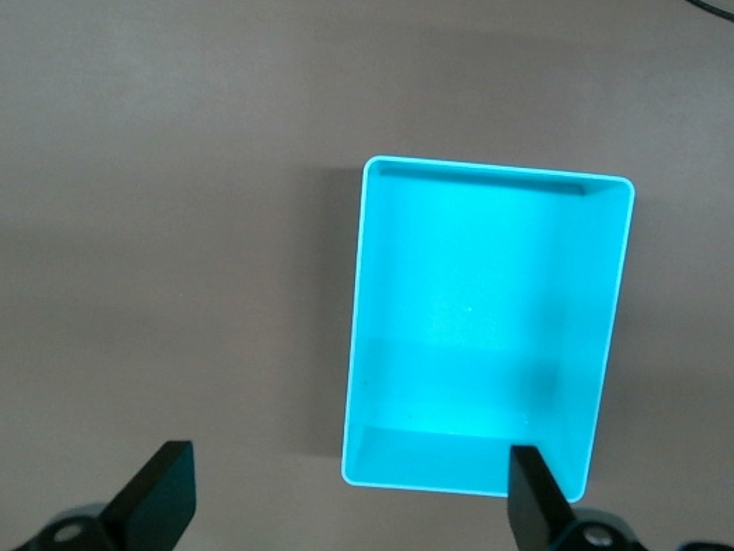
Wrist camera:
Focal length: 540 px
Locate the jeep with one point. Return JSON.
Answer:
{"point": null}
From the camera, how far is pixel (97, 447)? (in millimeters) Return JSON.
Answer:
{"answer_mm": 654}
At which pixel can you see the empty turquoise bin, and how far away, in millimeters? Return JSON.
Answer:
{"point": [486, 314], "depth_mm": 595}
